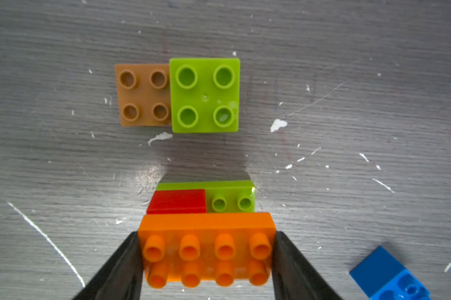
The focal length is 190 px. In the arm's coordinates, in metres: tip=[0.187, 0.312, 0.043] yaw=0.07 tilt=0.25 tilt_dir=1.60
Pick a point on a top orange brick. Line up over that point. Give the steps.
Top orange brick: pixel (206, 250)
Spot straight below the gripper: (214, 240)
Offset right in the image: about -0.004 m
Offset up in the image: about 0.002 m
Image right, in the arm's axes = (cos(yaw), sin(yaw)) = (cos(0.07), sin(0.07)) = (0.998, 0.070)
Image up, in the arm's axes = (-sin(yaw), cos(yaw)) = (-0.070, 0.998)
Move = offset right * image right + offset up * image up = -0.004 * (0.998, 0.070) + 0.002 * (-0.070, 0.998) = (-0.004, 0.002) m
Goal = tip + move = (0.187, 0.312) + (-0.004, 0.002) = (0.183, 0.314) m
Length of the move = sqrt((-0.004)^2 + 0.002^2) = 0.004 m
Lined up already (within 0.02 m)? 0.004 < 0.02, so yes
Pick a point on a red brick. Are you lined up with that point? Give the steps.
Red brick: pixel (176, 201)
Spot straight below the gripper: (214, 240)
Offset right in the image: about -0.021 m
Offset up in the image: about 0.012 m
Image right, in the arm's axes = (cos(yaw), sin(yaw)) = (cos(0.07), sin(0.07)) = (0.998, 0.070)
Image up, in the arm's axes = (-sin(yaw), cos(yaw)) = (-0.070, 0.998)
Move = offset right * image right + offset up * image up = -0.021 * (0.998, 0.070) + 0.012 * (-0.070, 0.998) = (-0.022, 0.011) m
Goal = tip + move = (0.187, 0.312) + (-0.022, 0.011) = (0.165, 0.323) m
Length of the move = sqrt((-0.022)^2 + 0.011^2) = 0.025 m
Lined up (within 0.02 m)? 0.025 >= 0.02, so no
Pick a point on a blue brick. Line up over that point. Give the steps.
Blue brick: pixel (391, 280)
Spot straight below the gripper: (214, 240)
Offset right in the image: about 0.118 m
Offset up in the image: about -0.045 m
Image right, in the arm's axes = (cos(yaw), sin(yaw)) = (cos(0.07), sin(0.07)) = (0.998, 0.070)
Image up, in the arm's axes = (-sin(yaw), cos(yaw)) = (-0.070, 0.998)
Move = offset right * image right + offset up * image up = 0.118 * (0.998, 0.070) + (-0.045) * (-0.070, 0.998) = (0.121, -0.037) m
Goal = tip + move = (0.187, 0.312) + (0.121, -0.037) = (0.308, 0.275) m
Length of the move = sqrt(0.121^2 + (-0.037)^2) = 0.127 m
Lined up already (within 0.02 m)? 0.127 >= 0.02, so no
